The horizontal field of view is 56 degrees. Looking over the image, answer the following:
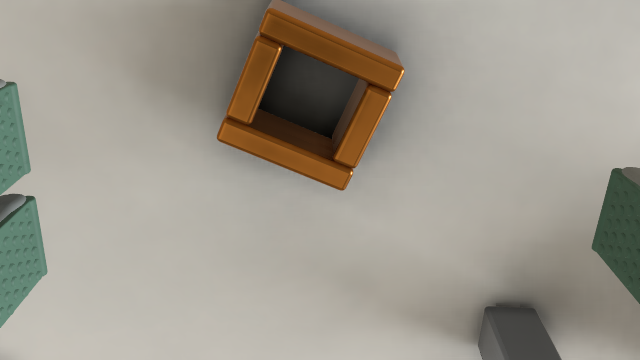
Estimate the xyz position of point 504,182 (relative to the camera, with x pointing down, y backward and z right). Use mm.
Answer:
(1, -254, 77)

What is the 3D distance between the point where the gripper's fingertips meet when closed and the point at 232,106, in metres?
0.06

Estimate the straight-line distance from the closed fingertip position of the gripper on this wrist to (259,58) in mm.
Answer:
59

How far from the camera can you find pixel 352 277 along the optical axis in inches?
10.78

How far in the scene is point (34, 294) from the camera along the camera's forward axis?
10.99 inches

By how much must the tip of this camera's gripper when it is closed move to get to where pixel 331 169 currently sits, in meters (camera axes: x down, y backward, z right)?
(-0.008, -0.048, 0.005)

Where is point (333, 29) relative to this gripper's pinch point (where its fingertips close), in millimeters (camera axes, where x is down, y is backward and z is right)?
(-58, -40, 5)

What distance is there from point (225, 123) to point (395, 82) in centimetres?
6.2

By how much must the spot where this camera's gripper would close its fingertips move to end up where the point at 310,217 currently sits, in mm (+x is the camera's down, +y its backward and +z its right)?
(12, -86, -4)

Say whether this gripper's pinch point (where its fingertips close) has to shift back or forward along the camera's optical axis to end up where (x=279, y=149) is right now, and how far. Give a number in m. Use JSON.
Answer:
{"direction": "forward", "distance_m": 0.045}

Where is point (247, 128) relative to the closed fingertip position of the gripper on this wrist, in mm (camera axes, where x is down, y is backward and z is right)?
(-23, -42, -26)

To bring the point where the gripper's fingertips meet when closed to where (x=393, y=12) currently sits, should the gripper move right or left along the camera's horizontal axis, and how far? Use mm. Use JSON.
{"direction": "right", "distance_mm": 28}

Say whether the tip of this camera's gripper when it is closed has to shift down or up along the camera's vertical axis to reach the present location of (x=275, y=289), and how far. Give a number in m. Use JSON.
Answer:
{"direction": "down", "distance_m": 0.045}

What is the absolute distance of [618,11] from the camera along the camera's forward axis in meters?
0.23

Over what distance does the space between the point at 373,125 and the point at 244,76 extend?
0.05 m

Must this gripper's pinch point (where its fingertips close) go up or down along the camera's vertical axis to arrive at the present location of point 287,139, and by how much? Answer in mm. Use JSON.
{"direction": "up", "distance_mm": 20}

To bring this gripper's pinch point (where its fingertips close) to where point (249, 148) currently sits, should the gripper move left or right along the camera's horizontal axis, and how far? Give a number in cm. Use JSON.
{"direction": "left", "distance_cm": 2.5}

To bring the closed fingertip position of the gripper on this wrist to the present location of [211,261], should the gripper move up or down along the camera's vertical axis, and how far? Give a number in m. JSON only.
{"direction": "down", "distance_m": 0.032}

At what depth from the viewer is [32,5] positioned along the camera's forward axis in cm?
22.6

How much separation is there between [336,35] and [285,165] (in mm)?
50
